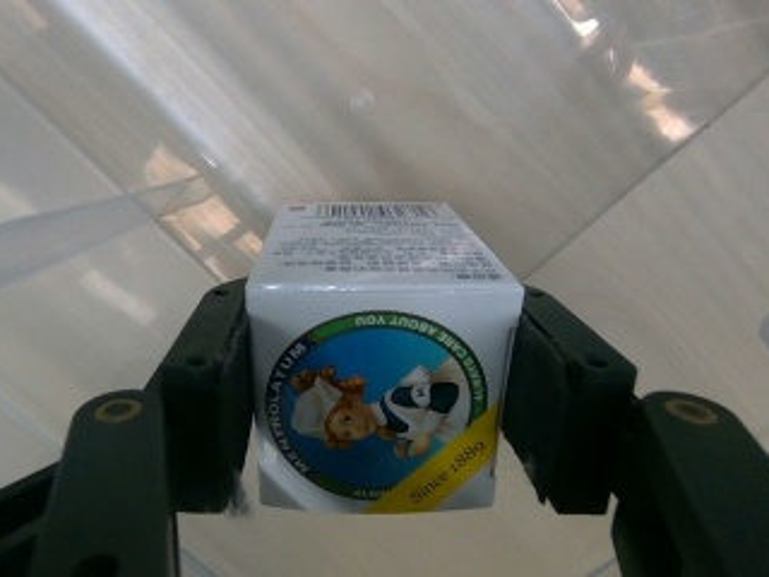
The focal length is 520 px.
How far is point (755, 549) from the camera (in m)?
0.05
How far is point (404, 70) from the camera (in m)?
0.14
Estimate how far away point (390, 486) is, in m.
0.08
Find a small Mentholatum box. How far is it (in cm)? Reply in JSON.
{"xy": [388, 296], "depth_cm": 7.5}
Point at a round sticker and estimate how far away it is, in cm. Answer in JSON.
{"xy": [376, 393], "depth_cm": 7.9}
